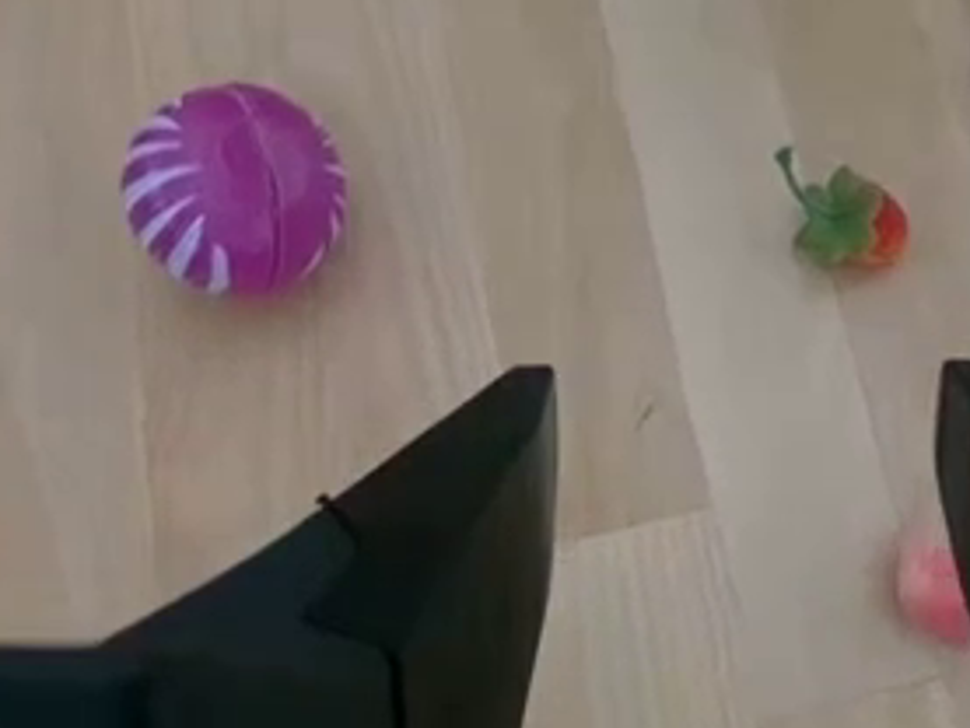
With the small strawberry at (852, 232) as the goal, is the required motion of the magenta-striped ball to the left or to the right in the image? -> right
So the gripper opens to 0.1 m. Is the magenta-striped ball narrow enough for it? Yes or no? -> yes
